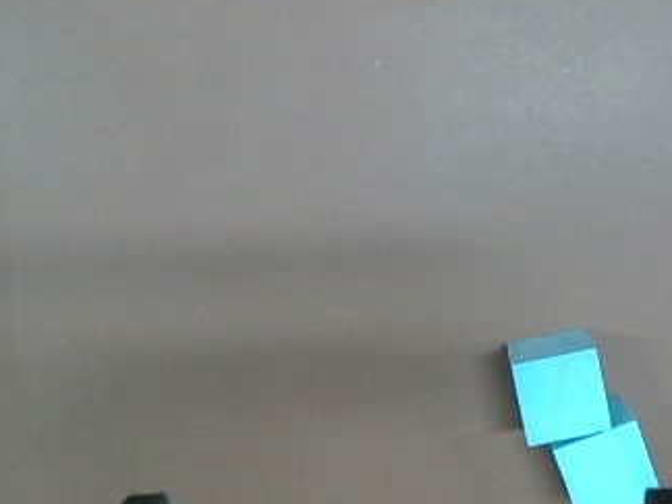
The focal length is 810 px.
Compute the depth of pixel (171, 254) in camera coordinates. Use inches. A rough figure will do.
~24 in
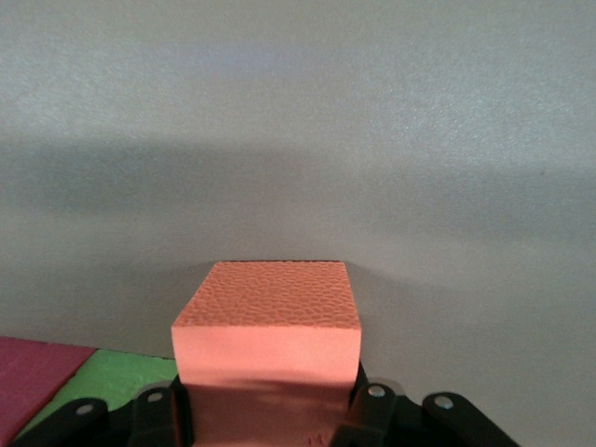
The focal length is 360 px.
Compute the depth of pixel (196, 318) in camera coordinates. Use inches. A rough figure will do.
~5 in
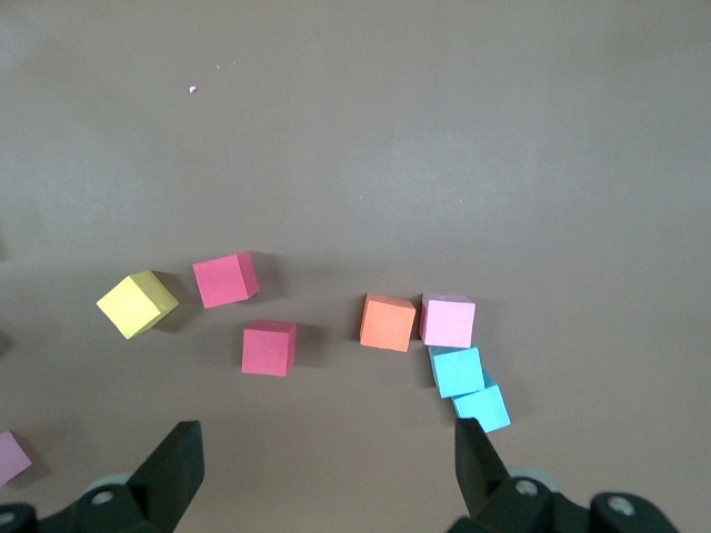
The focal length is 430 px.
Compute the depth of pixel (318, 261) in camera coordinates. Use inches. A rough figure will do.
~24 in
